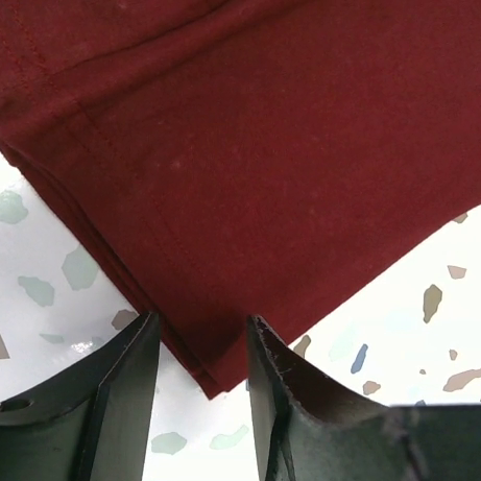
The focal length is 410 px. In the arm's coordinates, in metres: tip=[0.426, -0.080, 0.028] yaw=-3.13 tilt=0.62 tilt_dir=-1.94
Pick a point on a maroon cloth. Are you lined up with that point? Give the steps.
Maroon cloth: at (245, 155)
Going straight down, the gripper lands at: (194, 307)
Gap right in the picture ~ 0.021 m
Gap up in the picture ~ 0.058 m
Picture right, in the arm's axes = (cos(yaw), sin(yaw)) = (cos(-3.13), sin(-3.13)) = (-1.000, -0.012)
Picture up, in the arm's axes = (-sin(yaw), cos(yaw)) = (0.012, -1.000)
Move = gap right * picture right + gap up * picture up = 0.021 * (-1.000, -0.012) + 0.058 * (0.012, -1.000) = (-0.020, -0.058) m
Target = tip + move = (0.426, -0.080) + (-0.020, -0.058) = (0.406, -0.138) m
Length of the move = sqrt((-0.020)**2 + (-0.058)**2) = 0.061 m
Lined up (within 0.02 m)? 0.061 >= 0.02, so no
